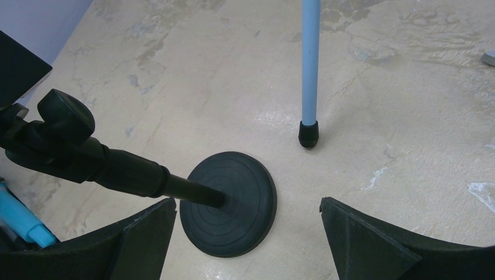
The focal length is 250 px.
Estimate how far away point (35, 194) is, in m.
0.415
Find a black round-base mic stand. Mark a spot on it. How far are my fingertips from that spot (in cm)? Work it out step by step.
Where the fingertips would meet: at (247, 205), depth ≈ 14.6 cm
Black round-base mic stand: at (226, 193), depth ≈ 26.2 cm
Forward = object depth − fingertip depth = 26.2 − 14.6 = 11.6 cm
Right of the fingertips ≈ -2.4 cm
Down from the fingertips ≈ 1.7 cm
Total distance = √(forward² + right² + down²) = √(11.6² + (-2.4)² + 1.7²) = 12.0 cm
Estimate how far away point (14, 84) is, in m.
0.111
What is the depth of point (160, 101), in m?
0.371
